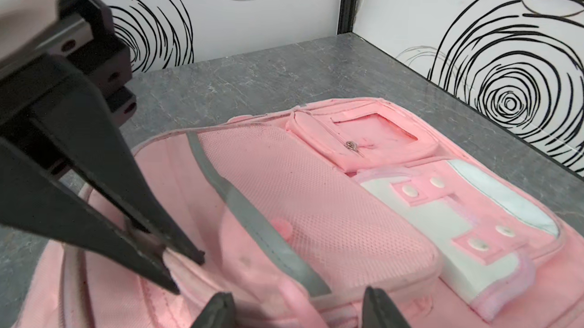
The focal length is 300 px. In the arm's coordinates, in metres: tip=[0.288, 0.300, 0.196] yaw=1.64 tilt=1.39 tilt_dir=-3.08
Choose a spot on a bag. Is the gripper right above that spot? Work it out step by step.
Bag: pixel (426, 217)
Spot straight below the gripper: (292, 319)
Error right in the image: about 0.100 m
Error up in the image: about 0.095 m
Image right, in the arm's axes = (cos(yaw), sin(yaw)) = (cos(1.64), sin(1.64)) = (-0.069, 0.998)
Image up, in the arm's axes = (-sin(yaw), cos(yaw)) = (-0.998, -0.069)
Move = error right * image right + error up * image up = 0.100 * (-0.069, 0.998) + 0.095 * (-0.998, -0.069) = (-0.102, 0.093) m
Goal = tip + move = (0.288, 0.300) + (-0.102, 0.093) = (0.186, 0.393) m
Distance to move = sqrt((-0.102)^2 + 0.093^2) = 0.138 m
Lined up (within 0.02 m)? 0.138 >= 0.02, so no
